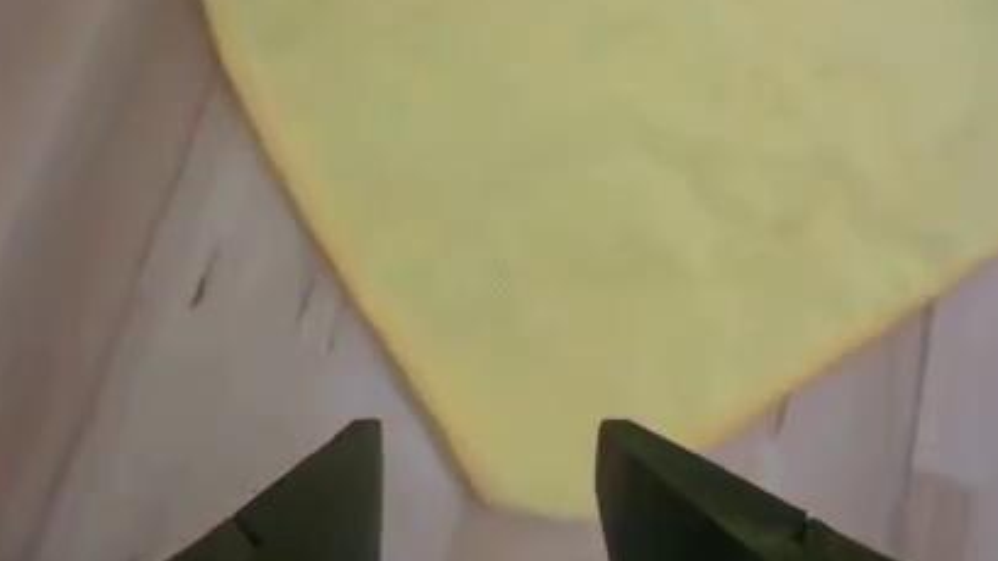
In the picture from the camera on the wrist, what's the up/down difference between the yellow towel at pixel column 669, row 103 and the gripper's direction line? A rough figure will do.
=> up 30 millimeters
Give the horizontal offset in the image from the fingertips to the yellow towel. A rough figure will do.
=> right 67 millimeters
Where along the depth axis is the yellow towel, counting from the camera? A rough figure will do.
=> 243 millimeters
